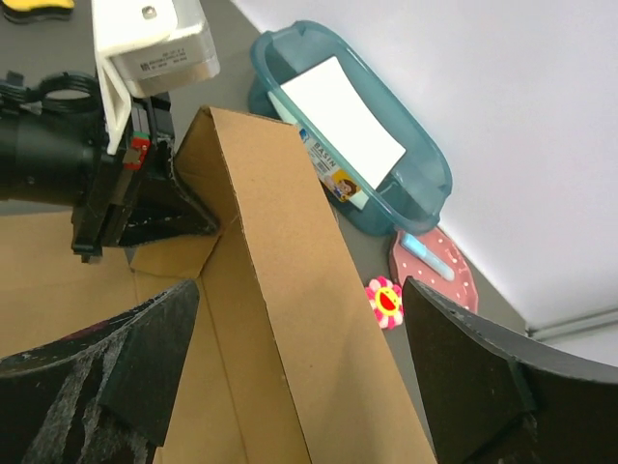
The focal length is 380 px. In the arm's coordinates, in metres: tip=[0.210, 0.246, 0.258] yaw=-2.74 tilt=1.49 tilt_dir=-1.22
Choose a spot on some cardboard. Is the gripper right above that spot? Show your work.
Cardboard: at (243, 398)
Going straight down, the gripper lands at: (272, 305)
Error right in the picture: about 0.063 m, after correcting for the viewing angle (in raw pixels, the point is left of the landing spot)
Error up in the picture: about -0.006 m
Picture right, in the arm's axes = (cos(yaw), sin(yaw)) = (cos(-2.74), sin(-2.74)) = (-0.920, -0.391)
Picture up, in the arm's axes = (-sin(yaw), cos(yaw)) = (0.391, -0.920)
Move = error right * picture right + error up * picture up = 0.063 * (-0.920, -0.391) + (-0.006) * (0.391, -0.920) = (-0.060, -0.019) m
Target = tip + move = (0.210, 0.246) + (-0.060, -0.019) = (0.150, 0.227) m
Distance to move = sqrt((-0.060)^2 + (-0.019)^2) = 0.063 m
Lined up (within 0.02 m)? 0.063 >= 0.02, so no
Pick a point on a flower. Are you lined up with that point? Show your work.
Flower: at (382, 294)
Going straight down, the gripper lands at: (272, 305)
Error right in the picture: about 0.277 m
Error up in the picture: about 0.158 m
Picture right, in the arm's axes = (cos(yaw), sin(yaw)) = (cos(-2.74), sin(-2.74)) = (-0.920, -0.391)
Picture up, in the arm's axes = (-sin(yaw), cos(yaw)) = (0.391, -0.920)
Move = error right * picture right + error up * picture up = 0.277 * (-0.920, -0.391) + 0.158 * (0.391, -0.920) = (-0.193, -0.254) m
Target = tip + move = (0.210, 0.246) + (-0.193, -0.254) = (0.017, -0.008) m
Distance to move = sqrt((-0.193)^2 + (-0.254)^2) = 0.319 m
Lined up (within 0.02 m)? 0.319 >= 0.02, so no
